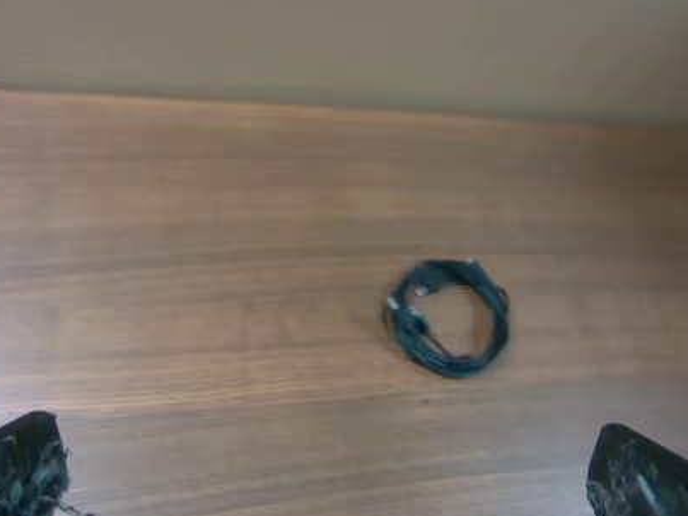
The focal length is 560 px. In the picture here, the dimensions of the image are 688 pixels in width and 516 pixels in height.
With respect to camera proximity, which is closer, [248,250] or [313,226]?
[248,250]

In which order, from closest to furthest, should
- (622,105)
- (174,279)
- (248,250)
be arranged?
1. (174,279)
2. (248,250)
3. (622,105)

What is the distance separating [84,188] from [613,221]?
0.635 metres

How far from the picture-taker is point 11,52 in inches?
23.10

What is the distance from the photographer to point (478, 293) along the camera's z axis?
60.0 cm

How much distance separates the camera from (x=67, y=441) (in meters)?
0.428

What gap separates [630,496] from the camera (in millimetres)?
85

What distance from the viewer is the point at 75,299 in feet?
1.617

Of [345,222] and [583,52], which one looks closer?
[345,222]

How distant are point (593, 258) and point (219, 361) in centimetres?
45.8

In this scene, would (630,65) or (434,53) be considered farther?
(630,65)

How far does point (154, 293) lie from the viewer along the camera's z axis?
0.514m

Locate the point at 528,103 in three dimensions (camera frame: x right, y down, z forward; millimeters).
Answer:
(263, -221, 789)

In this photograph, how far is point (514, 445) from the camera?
51.4 centimetres

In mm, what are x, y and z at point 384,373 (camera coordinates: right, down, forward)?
(38, 108, 524)

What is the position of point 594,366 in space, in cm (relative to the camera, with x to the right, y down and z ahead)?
(26.2, 11.3, 58.4)

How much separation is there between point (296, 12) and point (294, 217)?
0.230 m

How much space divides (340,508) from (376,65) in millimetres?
507

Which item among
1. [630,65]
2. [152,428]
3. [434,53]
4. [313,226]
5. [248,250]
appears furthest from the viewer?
[630,65]

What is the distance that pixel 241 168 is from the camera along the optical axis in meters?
0.622

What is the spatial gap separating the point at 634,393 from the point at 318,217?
37.8 centimetres

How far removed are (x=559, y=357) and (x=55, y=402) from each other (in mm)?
477

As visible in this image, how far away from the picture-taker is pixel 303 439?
0.472 meters
